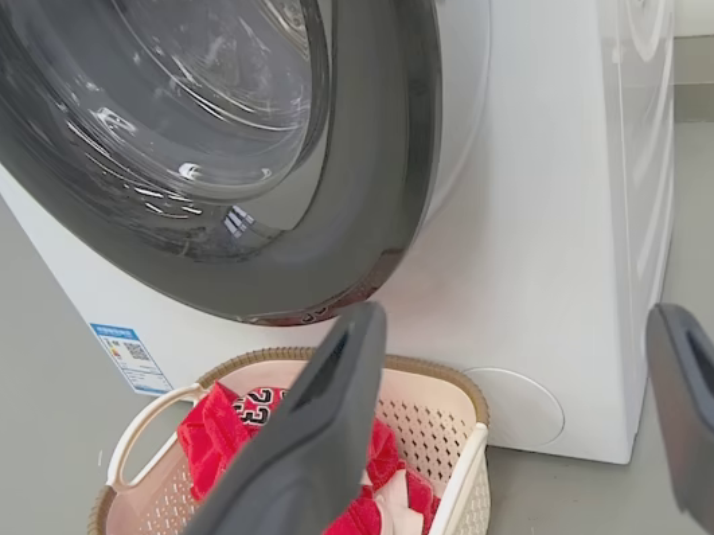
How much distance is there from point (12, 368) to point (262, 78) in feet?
2.464

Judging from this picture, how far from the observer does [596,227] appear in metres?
0.437

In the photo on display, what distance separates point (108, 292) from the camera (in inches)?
29.96

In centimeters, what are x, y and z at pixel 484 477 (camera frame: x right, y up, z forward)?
(10.1, -17.0, 52.0)

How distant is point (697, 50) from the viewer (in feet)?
3.924

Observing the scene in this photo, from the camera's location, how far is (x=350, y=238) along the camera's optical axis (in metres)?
0.468

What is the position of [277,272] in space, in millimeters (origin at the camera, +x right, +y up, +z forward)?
(-59, -4, 534)

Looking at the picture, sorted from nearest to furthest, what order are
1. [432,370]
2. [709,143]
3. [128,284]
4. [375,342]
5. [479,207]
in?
[375,342], [479,207], [432,370], [128,284], [709,143]

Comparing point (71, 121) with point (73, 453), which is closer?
point (71, 121)

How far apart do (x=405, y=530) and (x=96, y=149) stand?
16.72 inches

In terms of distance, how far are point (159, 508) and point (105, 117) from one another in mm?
340

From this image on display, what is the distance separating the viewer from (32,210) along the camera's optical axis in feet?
2.400

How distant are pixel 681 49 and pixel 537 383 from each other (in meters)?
0.977

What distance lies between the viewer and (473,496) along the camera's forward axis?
0.499 metres

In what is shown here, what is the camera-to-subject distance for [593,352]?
506 mm

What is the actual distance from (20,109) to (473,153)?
395 millimetres

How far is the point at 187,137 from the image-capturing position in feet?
1.962

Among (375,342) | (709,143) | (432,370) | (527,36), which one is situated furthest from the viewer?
(709,143)

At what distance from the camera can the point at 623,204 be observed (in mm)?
456

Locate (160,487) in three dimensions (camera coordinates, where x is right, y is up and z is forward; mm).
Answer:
(-167, -191, 616)

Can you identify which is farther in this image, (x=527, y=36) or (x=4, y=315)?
(x=4, y=315)

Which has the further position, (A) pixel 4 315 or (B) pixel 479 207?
(A) pixel 4 315

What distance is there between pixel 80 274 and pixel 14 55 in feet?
0.799
